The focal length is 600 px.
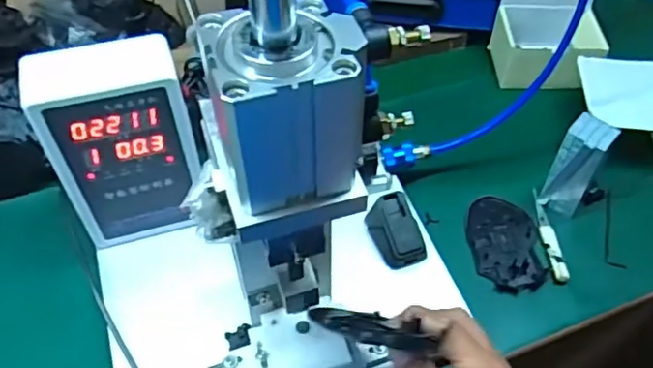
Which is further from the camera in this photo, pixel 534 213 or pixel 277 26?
pixel 534 213

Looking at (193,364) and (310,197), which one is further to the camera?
(193,364)

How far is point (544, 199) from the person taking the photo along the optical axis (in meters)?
0.640

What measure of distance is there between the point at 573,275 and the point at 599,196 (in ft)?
0.377

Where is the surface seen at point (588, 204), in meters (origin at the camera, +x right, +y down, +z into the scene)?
(0.289, 0.023, 0.641)

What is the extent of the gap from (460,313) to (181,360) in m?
0.234

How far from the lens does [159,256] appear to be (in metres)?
0.652

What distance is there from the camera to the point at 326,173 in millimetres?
308

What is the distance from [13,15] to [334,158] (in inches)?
26.09

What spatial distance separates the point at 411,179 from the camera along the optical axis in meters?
0.642

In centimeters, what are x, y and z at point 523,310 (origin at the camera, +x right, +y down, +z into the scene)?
(19.1, 12.2, 56.1)

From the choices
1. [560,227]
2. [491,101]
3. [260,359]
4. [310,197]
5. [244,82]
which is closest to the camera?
[244,82]

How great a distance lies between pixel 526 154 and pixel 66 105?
460 mm

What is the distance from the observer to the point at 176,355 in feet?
1.671

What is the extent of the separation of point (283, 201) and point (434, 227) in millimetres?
347

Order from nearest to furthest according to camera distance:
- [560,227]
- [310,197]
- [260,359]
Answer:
1. [310,197]
2. [260,359]
3. [560,227]

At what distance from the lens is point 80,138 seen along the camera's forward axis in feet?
1.581

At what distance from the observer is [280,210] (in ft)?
1.019

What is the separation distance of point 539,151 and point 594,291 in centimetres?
17.2

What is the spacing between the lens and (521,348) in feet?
1.734

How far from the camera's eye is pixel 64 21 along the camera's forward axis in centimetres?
77.4

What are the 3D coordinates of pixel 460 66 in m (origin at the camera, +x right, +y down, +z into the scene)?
(0.184, -0.159, 0.818)

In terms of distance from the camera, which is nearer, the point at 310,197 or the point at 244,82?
the point at 244,82
